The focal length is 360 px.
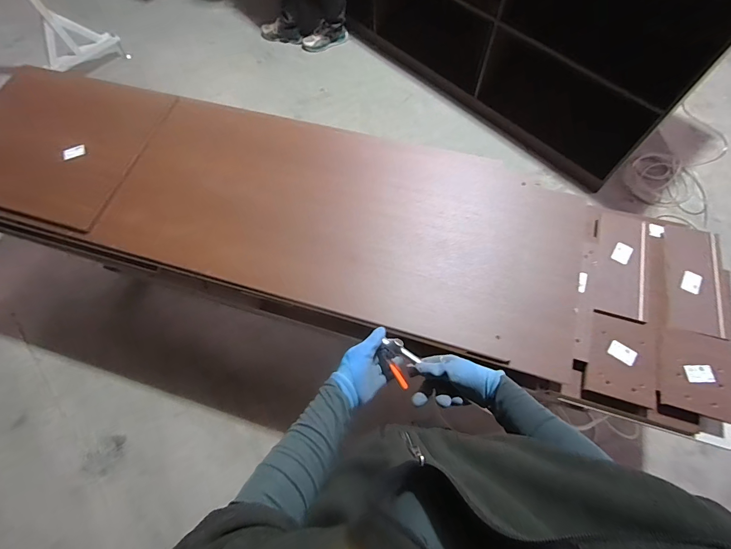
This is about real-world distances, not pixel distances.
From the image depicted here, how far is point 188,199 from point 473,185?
2.914 ft

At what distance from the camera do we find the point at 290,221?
3.650 ft

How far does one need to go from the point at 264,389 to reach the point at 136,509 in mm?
618

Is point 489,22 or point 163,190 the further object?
point 489,22

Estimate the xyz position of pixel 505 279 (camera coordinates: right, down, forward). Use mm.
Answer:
(388, 14, 992)

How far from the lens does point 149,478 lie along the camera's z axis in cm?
139.5

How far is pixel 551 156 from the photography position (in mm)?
1921

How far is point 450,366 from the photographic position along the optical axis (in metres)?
0.579

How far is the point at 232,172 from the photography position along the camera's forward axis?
115.4 centimetres

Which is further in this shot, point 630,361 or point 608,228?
point 608,228

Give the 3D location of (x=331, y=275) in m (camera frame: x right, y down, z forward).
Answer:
(-0.102, 0.003, 1.065)

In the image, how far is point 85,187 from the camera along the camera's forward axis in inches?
48.51

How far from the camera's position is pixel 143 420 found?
1438 millimetres

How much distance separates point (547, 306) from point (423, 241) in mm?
384

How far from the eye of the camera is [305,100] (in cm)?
221.5

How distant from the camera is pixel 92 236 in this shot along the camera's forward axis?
1074 millimetres

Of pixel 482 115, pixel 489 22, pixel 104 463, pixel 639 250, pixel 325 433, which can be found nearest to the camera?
pixel 325 433

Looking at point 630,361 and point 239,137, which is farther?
point 239,137

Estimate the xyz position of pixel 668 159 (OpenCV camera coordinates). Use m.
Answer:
(1.589, -0.606, 1.873)

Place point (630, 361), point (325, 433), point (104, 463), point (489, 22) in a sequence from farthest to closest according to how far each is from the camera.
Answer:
point (489, 22) → point (104, 463) → point (630, 361) → point (325, 433)

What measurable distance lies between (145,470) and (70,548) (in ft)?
1.071

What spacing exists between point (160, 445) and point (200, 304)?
0.605 metres

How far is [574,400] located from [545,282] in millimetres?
318
